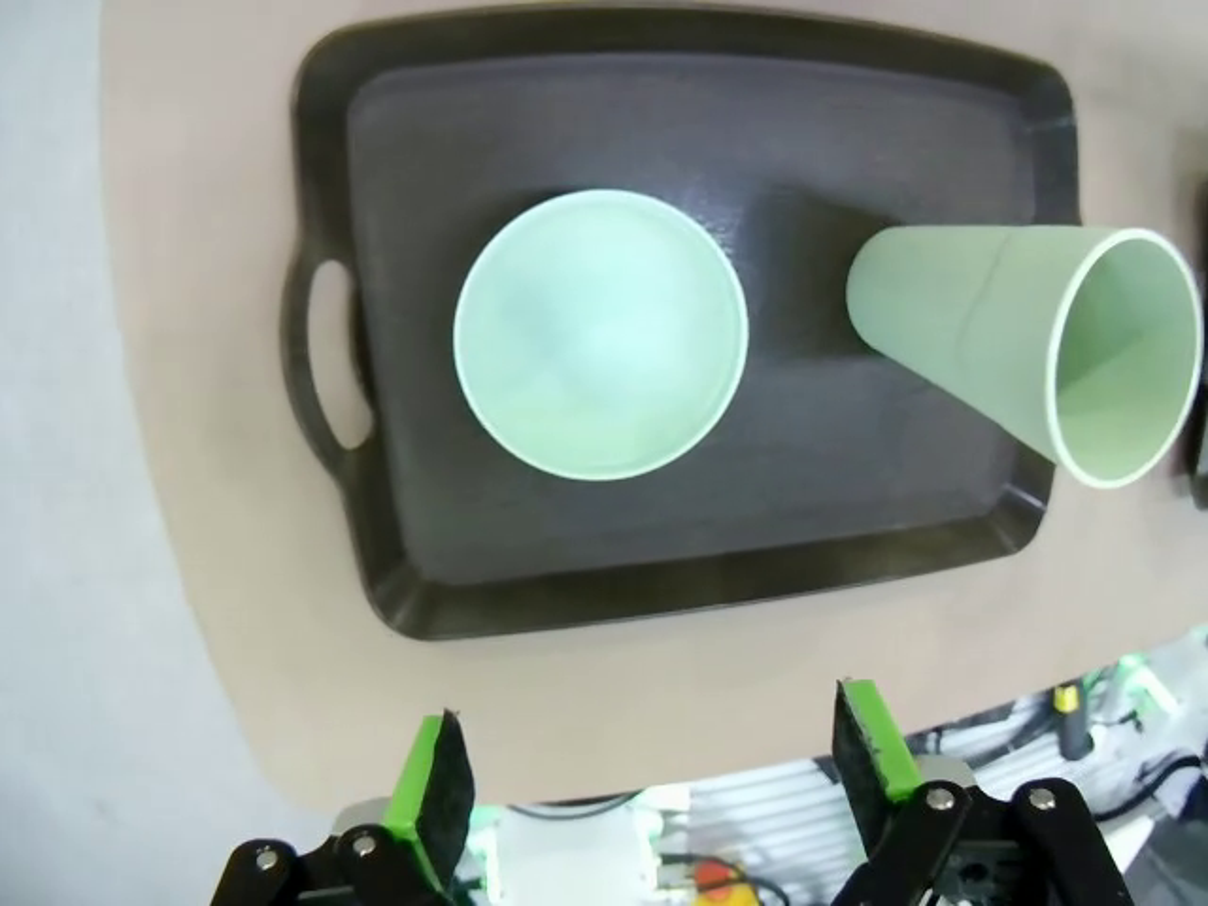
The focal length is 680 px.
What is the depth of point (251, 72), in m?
0.24
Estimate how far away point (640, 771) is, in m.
0.45
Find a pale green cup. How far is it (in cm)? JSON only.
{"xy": [1091, 404], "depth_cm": 23.7}
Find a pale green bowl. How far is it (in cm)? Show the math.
Location: (601, 310)
Opposite edges: (453, 335), (746, 335)
Size in pixels = 746 - 453 = 293 px
Actual size ~ 13.0 cm
Distance from the camera = focal length * actual size / size in pixels = 680 * 13.0 / 293 = 30.2 cm
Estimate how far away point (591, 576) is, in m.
0.37
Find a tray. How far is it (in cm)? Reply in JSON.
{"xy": [799, 133], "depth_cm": 30.6}
